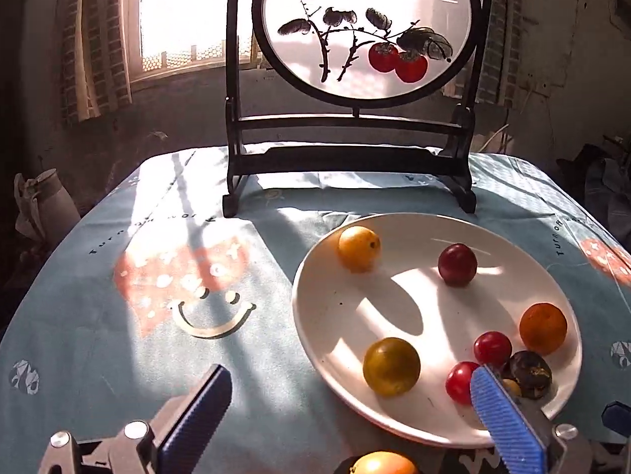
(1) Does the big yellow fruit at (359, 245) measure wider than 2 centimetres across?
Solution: Yes
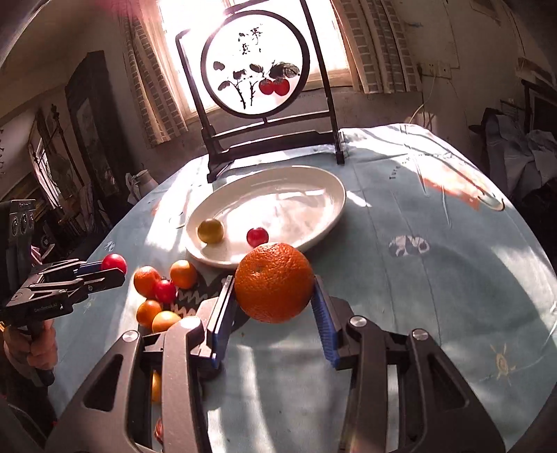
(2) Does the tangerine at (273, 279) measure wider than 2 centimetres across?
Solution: Yes
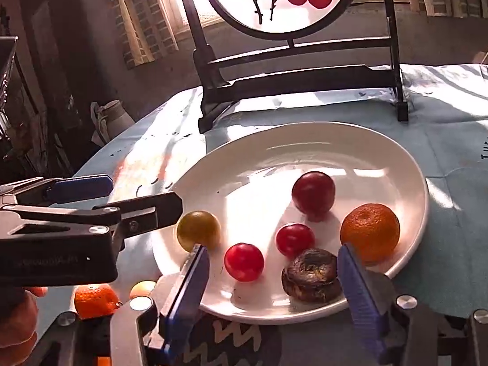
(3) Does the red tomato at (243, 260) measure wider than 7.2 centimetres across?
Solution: No
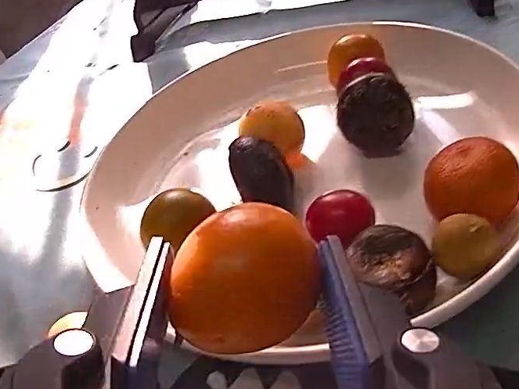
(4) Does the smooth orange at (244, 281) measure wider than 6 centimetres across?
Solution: No
